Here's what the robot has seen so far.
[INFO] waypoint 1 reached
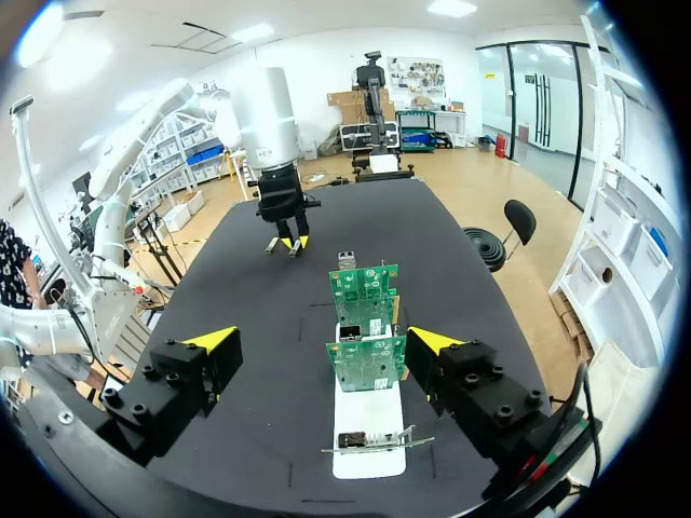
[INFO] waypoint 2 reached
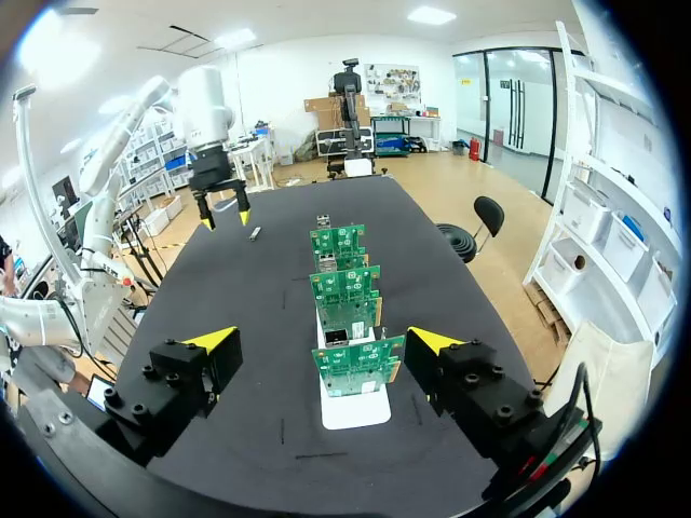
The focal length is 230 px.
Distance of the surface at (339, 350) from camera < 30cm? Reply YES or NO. YES.
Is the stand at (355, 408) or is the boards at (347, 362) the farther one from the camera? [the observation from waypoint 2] The stand sits farther back.
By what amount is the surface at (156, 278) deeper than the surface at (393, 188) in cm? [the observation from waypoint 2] Roughly 93.5cm farther from the camera.
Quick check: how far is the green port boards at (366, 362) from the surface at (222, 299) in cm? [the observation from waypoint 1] It comes to 34.0cm.
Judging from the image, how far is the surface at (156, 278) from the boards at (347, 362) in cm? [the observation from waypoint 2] Close to 221.3cm.
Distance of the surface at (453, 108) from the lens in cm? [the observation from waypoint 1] 304.2cm, roughly.
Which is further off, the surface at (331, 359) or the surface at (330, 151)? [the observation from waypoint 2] The farther one is the surface at (330, 151).
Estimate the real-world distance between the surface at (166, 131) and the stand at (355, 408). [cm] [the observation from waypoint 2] approx 497.4cm
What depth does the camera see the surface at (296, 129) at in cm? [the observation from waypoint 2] 337.8cm, roughly.
